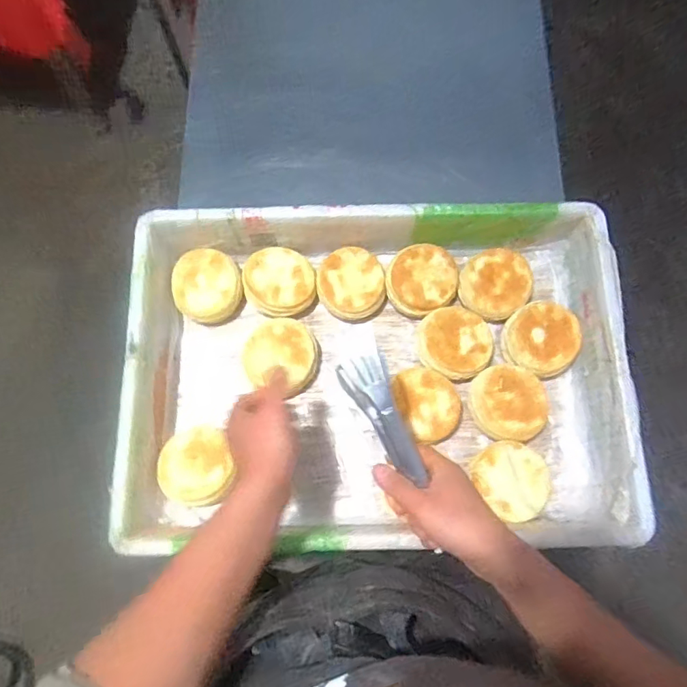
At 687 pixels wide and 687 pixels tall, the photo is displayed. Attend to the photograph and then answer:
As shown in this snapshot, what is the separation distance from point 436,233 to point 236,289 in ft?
0.943

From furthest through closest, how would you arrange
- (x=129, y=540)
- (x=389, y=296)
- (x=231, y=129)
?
1. (x=231, y=129)
2. (x=389, y=296)
3. (x=129, y=540)

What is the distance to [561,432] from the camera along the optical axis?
0.679m

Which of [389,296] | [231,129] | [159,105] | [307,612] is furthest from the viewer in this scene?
[159,105]

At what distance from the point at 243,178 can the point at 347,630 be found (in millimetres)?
705

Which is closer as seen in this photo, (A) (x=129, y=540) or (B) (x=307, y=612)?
(B) (x=307, y=612)

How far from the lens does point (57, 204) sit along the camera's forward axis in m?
1.745

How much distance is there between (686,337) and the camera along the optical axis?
0.639m

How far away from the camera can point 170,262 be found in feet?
2.354

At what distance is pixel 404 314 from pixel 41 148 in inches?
62.65

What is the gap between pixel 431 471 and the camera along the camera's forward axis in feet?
1.677

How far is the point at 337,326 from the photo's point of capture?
723 millimetres

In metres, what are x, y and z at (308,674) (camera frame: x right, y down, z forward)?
(-0.027, 0.250, 0.386)

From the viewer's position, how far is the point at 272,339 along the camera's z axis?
67.5cm

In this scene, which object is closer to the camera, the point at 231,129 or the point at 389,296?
the point at 389,296

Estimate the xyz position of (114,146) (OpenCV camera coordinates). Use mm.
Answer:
(-812, -701, 1816)

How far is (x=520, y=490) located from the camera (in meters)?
0.630

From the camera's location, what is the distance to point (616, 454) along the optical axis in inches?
23.88

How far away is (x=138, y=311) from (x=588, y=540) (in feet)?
1.883

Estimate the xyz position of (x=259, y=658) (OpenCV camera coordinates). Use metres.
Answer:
(-0.069, 0.259, 0.420)

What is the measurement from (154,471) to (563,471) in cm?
52.3

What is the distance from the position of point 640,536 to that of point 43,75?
195.2 centimetres

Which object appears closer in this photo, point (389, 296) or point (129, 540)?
point (129, 540)
